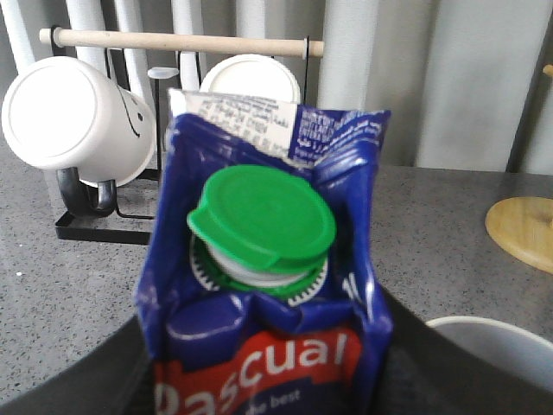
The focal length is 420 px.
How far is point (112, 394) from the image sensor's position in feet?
0.205

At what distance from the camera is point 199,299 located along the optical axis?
7.8 cm

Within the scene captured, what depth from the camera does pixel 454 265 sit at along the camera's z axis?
15.00 inches

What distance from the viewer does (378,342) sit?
7.9 cm

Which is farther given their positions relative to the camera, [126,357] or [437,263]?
[437,263]

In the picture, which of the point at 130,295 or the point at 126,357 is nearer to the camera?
the point at 126,357

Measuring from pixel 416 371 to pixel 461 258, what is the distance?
35.3cm

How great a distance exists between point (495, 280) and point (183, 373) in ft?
1.187

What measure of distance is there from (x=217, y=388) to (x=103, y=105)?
0.271 m

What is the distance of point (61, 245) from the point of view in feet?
1.282

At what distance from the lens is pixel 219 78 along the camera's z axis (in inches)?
12.28

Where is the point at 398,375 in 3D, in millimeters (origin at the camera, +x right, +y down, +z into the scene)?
(22, 33, 76)

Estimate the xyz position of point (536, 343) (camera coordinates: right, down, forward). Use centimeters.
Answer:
(10.9, 6.5, 17.9)

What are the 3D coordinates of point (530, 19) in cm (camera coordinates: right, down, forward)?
(26.3, -17.5, 44.1)

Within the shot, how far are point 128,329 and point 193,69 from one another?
0.451 m

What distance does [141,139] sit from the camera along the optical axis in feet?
1.156

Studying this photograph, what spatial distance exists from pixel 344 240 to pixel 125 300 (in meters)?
0.283

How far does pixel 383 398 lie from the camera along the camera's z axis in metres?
0.083

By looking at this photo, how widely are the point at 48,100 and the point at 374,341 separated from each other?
307 mm

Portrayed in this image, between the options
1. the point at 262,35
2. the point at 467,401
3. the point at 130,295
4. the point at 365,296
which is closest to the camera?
the point at 467,401

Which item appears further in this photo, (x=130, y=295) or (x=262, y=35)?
(x=262, y=35)

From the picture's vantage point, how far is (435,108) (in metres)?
0.522

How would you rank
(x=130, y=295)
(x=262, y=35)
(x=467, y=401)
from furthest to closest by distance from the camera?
(x=262, y=35), (x=130, y=295), (x=467, y=401)
